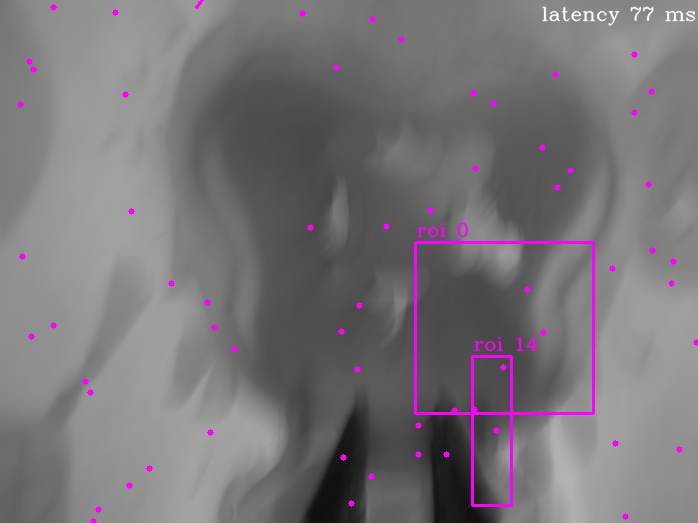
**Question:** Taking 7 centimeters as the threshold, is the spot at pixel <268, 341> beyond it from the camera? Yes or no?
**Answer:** Yes.

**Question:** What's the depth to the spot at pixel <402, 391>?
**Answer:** Approximately 9.0 centimeters.

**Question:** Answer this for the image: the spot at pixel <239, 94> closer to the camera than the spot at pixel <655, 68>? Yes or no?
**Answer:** Yes.

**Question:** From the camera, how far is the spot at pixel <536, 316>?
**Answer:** Approximately 6.8 centimeters.

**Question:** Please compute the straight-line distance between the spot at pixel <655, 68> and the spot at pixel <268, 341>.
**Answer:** Approximately 18.0 centimeters.

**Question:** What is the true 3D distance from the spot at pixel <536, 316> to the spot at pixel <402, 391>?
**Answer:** Approximately 4.5 centimeters.

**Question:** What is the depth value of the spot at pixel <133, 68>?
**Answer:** Approximately 13.6 centimeters.

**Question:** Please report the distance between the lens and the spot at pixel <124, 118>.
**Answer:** Approximately 14.5 centimeters.

